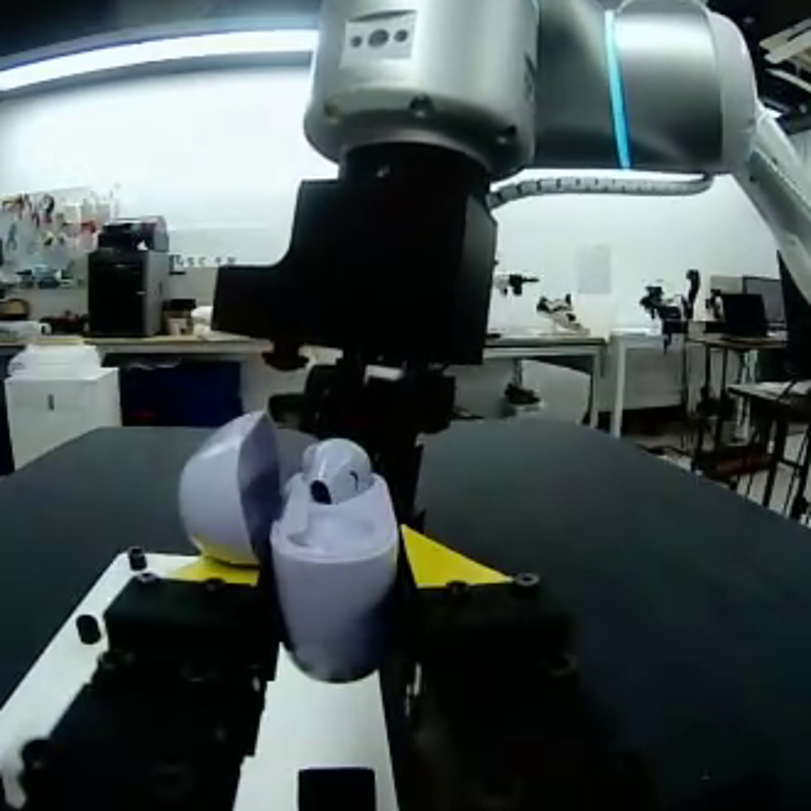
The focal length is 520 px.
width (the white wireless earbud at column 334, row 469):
0.014 m
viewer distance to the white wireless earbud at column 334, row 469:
0.107 m
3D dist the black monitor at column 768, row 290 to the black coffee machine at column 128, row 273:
4.403 m
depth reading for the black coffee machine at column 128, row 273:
2.536 m
